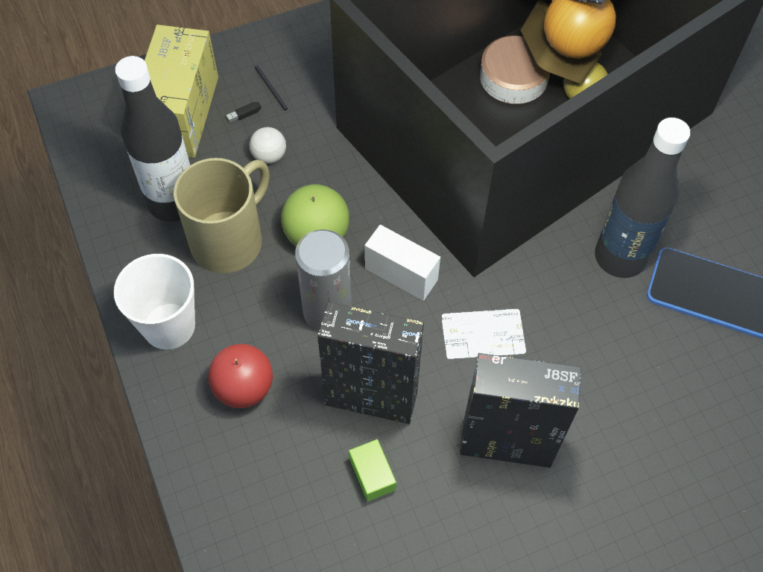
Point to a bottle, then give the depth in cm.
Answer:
[151, 139], 104.6 cm

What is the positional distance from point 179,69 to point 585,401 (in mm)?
588

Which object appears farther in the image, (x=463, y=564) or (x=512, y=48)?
(x=512, y=48)

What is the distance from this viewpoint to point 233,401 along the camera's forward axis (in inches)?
40.54

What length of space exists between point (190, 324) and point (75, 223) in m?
0.211

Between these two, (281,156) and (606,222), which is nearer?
(606,222)

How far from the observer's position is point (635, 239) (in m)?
1.071

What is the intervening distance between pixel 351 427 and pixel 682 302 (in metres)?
0.389

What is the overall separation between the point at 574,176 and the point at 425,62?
9.81 inches

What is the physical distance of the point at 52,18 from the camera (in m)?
2.206

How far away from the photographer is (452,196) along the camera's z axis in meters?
1.069

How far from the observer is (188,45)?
3.906 feet

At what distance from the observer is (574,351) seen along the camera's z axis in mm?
1100

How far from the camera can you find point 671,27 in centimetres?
120.8

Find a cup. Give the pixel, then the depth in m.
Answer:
(158, 299), 1.110 m

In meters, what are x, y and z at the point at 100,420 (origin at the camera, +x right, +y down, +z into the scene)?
(-0.487, 0.233, 1.771)

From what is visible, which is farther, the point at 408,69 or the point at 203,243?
the point at 203,243

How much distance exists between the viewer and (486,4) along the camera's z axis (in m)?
1.222

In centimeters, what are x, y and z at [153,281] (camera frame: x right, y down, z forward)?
(-24.2, -0.5, 108.4)
